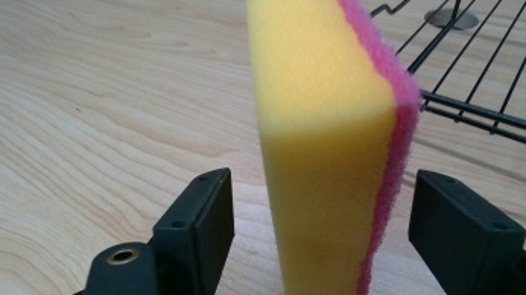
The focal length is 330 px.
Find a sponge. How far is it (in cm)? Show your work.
Position in the image: (338, 91)
Edges: (264, 166), (406, 152)
Apparent size = √((406 - 264)² + (166 - 152)²) = 143 px
True size ≈ 2.8 cm
Distance from the camera = focal length · true size / apparent size = 330 · 2.8 / 143 = 6.5 cm
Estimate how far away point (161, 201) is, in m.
0.188
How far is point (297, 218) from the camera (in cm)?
7.6
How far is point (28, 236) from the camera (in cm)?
17.8
